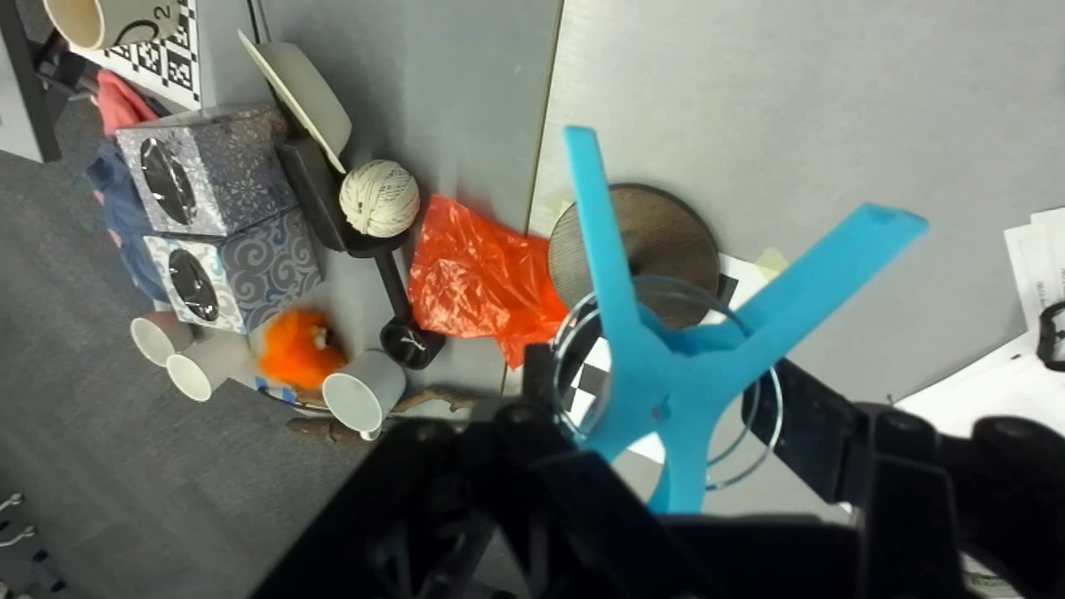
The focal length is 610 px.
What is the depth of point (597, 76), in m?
0.543
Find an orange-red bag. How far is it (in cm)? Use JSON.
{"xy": [482, 289], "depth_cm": 67.0}
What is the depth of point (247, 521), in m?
3.025
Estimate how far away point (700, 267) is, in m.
0.573
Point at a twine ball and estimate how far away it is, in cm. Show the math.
Pixel: (378, 190)
Edge pixels: (345, 217), (415, 182)
Size in pixels = √((415 − 345)² + (217 − 182)²) = 78 px
Real size ≈ 8.2 cm
Depth = focal length × real size ÷ size in pixels = 610 × 8.2 ÷ 78 = 64.1 cm
